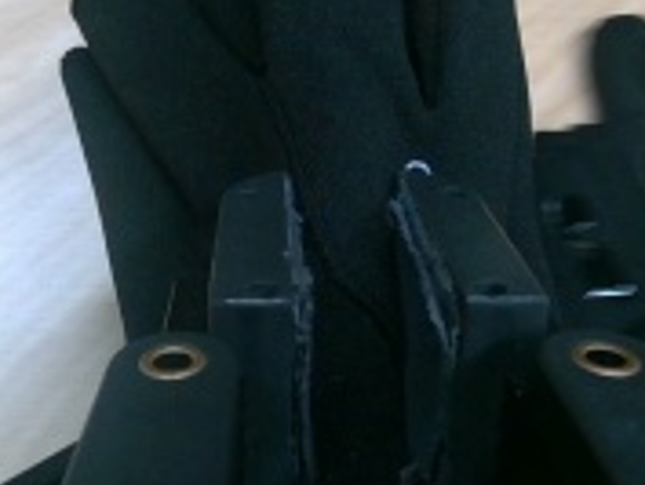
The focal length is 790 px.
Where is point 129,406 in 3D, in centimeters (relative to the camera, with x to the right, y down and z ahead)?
(-1.7, 1.4, 6.8)

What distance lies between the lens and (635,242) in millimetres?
209

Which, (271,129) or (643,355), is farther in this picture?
(271,129)

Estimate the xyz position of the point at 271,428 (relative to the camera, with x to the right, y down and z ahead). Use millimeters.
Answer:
(-6, 20, 84)

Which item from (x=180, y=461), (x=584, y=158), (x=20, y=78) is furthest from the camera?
(x=584, y=158)

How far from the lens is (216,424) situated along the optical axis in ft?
0.217

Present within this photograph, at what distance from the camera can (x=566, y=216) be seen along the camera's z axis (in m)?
0.211

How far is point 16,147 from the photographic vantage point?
0.189 meters

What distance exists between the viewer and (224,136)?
0.121 metres

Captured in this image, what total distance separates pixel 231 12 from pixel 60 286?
0.084 metres

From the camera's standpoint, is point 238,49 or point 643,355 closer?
point 643,355

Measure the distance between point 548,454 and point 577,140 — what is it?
0.166 metres

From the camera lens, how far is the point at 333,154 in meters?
0.116

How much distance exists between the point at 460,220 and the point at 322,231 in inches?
0.89

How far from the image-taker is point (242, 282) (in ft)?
0.276

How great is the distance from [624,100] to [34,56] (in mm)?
165

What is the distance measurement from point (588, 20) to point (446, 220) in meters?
0.184

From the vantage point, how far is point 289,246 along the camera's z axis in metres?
0.092

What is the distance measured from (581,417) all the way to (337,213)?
0.175 ft

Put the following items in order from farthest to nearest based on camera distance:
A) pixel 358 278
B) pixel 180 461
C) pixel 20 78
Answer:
pixel 20 78 → pixel 358 278 → pixel 180 461

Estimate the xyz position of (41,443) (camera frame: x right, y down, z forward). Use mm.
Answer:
(-59, 42, 163)

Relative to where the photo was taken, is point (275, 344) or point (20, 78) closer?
point (275, 344)

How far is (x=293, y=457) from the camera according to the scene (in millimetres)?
85
